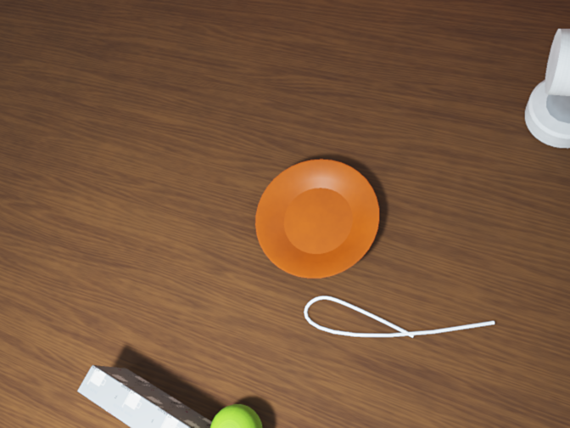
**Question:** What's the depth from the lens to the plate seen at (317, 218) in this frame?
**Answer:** 75.8 centimetres

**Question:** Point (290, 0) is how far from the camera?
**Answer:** 91.7 centimetres

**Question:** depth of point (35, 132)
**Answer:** 95.4 centimetres

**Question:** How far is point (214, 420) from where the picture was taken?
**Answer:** 64.9 centimetres

